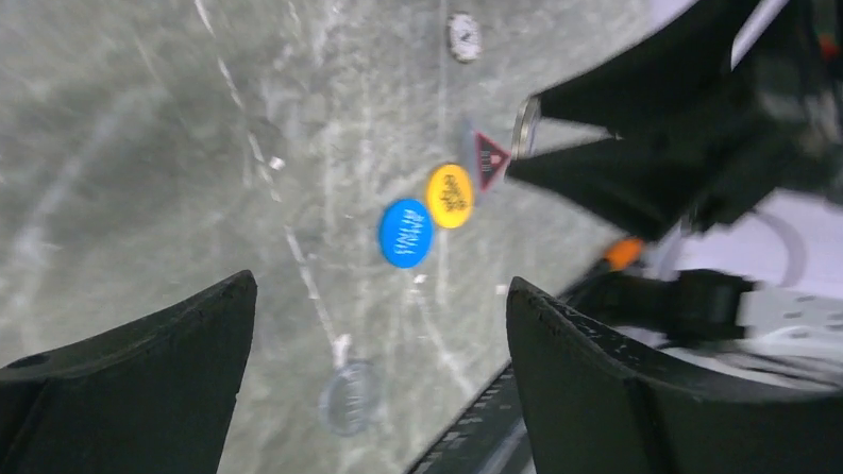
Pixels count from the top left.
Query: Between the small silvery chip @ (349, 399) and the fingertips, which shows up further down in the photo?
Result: the small silvery chip @ (349, 399)
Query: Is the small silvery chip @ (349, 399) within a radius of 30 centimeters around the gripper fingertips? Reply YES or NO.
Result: YES
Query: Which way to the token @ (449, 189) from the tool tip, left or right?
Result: right
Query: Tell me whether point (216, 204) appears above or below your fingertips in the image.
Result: above
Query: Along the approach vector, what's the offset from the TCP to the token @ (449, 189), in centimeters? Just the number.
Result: 17.0
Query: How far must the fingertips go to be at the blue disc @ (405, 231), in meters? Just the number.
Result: 0.181
